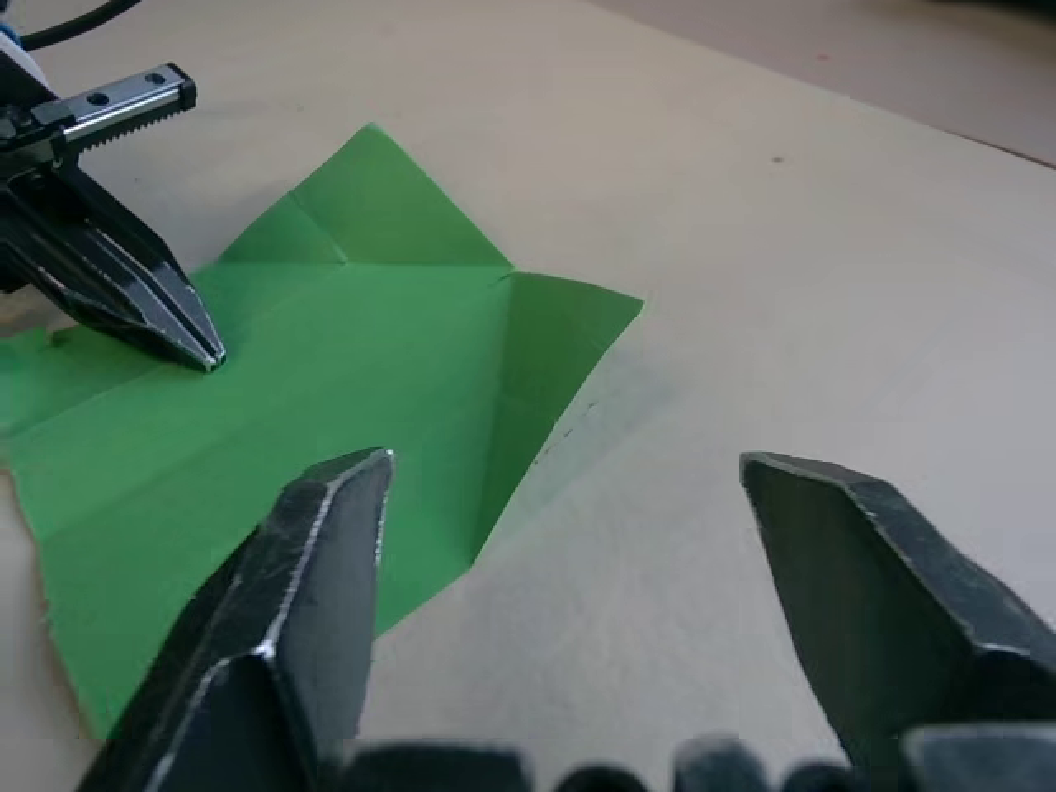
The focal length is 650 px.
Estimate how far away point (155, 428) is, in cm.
17.5
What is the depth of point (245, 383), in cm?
18.3
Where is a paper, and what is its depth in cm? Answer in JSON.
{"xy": [330, 378], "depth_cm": 18.3}
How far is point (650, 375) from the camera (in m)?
0.169
